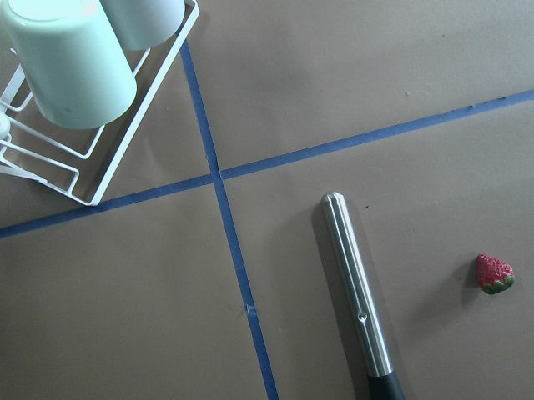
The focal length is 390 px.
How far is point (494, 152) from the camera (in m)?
0.386
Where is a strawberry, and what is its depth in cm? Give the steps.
Position in the image: (493, 272)
Edges: (494, 257), (494, 293)
Span in the image = 293 - 257 = 36 px
True span ≈ 3.3 cm
Distance = focal length × true span / span in the image = 390 × 3.3 / 36 = 35.8 cm
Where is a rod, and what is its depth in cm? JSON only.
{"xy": [359, 292], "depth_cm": 35.8}
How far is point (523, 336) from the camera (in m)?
0.372
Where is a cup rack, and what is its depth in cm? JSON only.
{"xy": [99, 167], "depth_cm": 38.3}
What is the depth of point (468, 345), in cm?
37.1
